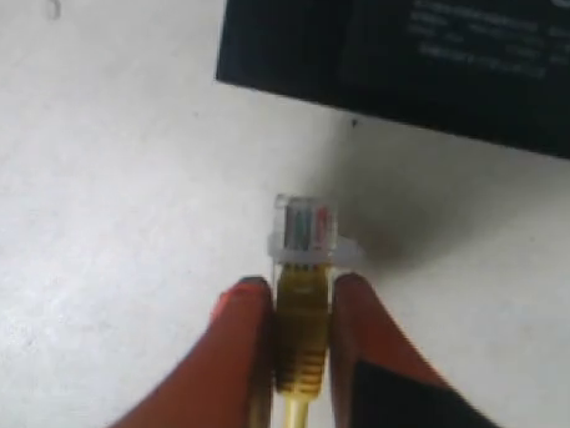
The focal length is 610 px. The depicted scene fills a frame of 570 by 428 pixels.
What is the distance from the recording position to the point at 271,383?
113mm

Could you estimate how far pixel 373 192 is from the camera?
0.428 feet

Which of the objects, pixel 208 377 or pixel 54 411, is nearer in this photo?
pixel 208 377

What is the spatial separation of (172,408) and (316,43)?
0.06m

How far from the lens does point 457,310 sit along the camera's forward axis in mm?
141

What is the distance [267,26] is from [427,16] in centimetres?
2.5

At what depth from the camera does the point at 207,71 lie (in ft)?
0.40

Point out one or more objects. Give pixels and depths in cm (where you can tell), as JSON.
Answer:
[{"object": "black network box", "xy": [460, 24], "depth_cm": 9.1}, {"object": "clear plug", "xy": [304, 226]}]

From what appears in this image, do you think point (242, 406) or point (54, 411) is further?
point (54, 411)

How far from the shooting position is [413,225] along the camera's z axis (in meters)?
0.13

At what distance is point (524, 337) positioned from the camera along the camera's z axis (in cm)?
14.2

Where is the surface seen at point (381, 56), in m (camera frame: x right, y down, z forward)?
(0.015, -0.025, 0.094)

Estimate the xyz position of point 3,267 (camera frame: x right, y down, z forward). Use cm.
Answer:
(-6.6, 1.2, 14.8)

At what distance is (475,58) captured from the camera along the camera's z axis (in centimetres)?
9.3

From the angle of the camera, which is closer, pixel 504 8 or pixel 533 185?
pixel 504 8

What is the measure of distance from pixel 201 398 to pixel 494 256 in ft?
0.26

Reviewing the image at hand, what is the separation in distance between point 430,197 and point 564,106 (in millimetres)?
39

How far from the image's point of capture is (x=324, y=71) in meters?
0.10
